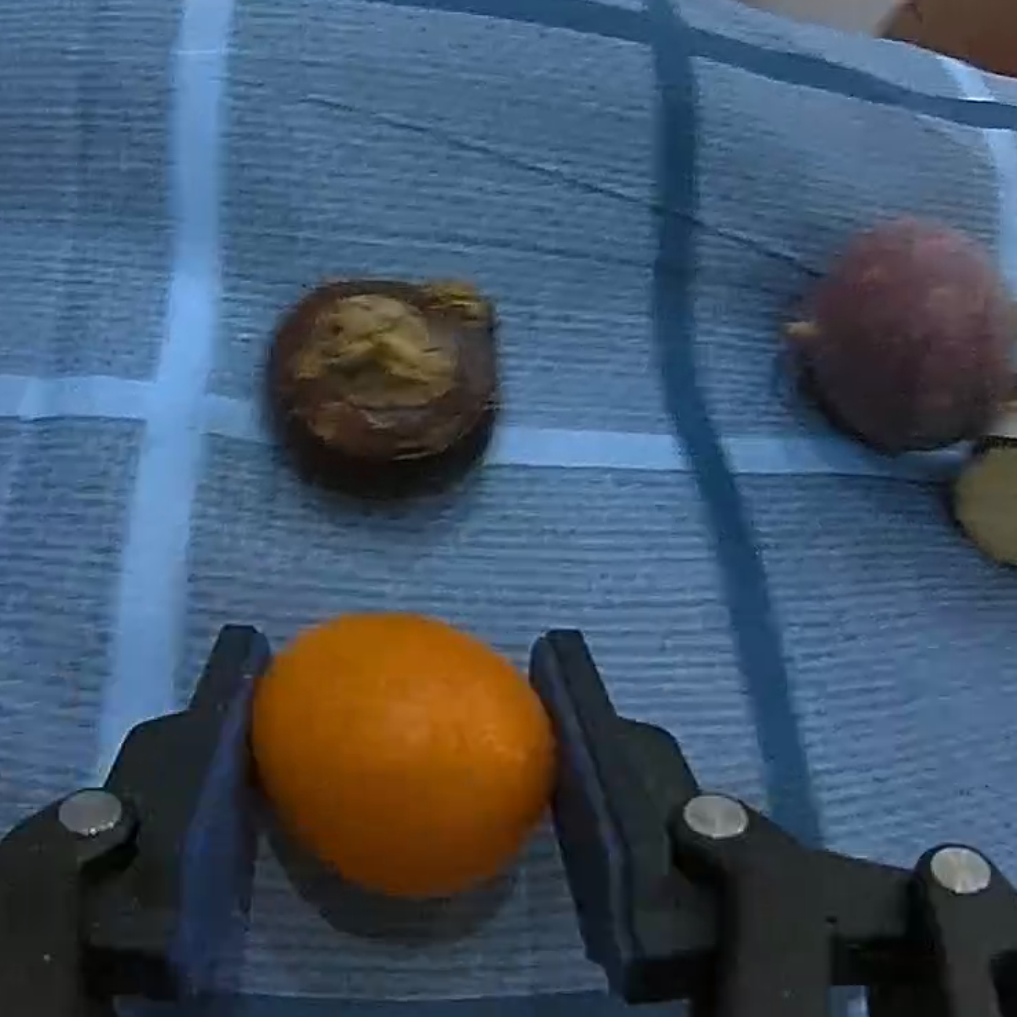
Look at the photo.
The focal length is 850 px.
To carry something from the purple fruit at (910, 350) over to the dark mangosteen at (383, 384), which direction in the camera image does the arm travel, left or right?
Left.
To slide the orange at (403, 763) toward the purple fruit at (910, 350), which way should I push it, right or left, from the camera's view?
Right.
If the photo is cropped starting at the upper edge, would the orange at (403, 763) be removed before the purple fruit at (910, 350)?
No.
